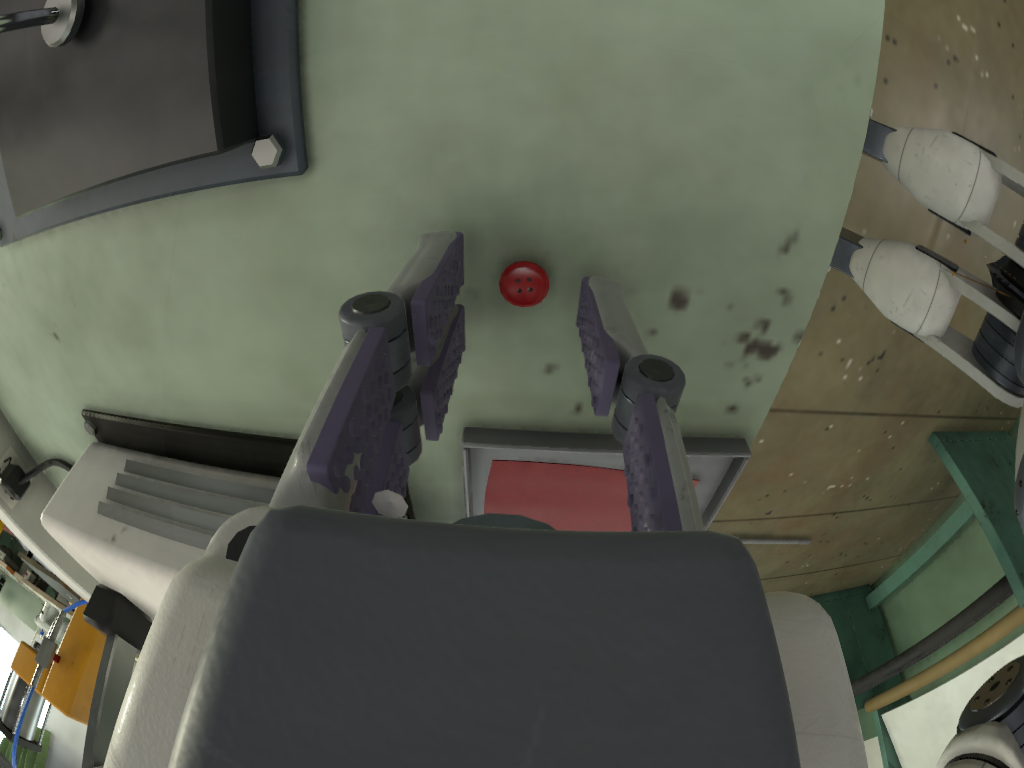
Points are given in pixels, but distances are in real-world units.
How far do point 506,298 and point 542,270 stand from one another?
0.02 meters

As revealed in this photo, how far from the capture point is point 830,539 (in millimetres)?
1745

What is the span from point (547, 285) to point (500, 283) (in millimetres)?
17

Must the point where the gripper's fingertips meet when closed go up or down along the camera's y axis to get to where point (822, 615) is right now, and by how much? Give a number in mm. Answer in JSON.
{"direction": "down", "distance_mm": 44}

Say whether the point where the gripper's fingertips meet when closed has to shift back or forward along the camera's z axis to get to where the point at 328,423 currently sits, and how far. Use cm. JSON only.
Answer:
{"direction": "back", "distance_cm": 6.7}

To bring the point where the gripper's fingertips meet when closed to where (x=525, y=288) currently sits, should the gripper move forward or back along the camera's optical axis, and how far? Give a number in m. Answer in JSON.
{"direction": "forward", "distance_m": 0.024}

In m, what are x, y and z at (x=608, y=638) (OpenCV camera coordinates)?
(0.005, 0.012, 0.018)

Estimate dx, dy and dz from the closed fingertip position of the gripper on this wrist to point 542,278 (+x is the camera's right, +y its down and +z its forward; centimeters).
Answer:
(0.8, -1.9, 2.0)

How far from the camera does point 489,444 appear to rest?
0.19m

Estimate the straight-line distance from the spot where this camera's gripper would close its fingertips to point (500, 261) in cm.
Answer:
3.3

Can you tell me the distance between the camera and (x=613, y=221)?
0.14 meters

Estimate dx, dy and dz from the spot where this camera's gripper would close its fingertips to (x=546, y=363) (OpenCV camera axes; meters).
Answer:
(0.012, 0.010, 0.048)

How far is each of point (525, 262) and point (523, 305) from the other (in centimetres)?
1.7

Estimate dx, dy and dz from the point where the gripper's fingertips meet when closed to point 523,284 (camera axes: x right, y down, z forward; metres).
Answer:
(0.002, -0.017, 0.023)

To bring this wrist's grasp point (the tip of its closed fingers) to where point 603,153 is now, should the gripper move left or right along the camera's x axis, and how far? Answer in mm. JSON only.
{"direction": "right", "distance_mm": 27}

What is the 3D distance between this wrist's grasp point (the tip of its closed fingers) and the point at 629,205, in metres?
0.06

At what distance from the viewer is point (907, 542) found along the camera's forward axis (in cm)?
185.7

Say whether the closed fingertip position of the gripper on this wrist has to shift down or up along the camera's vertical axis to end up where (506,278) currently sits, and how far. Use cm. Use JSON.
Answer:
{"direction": "up", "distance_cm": 1.9}

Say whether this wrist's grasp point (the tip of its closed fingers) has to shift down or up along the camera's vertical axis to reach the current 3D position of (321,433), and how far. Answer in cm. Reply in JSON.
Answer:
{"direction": "down", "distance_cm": 2.5}

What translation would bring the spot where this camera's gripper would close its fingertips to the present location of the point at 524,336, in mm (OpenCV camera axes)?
(2, 0, 40)
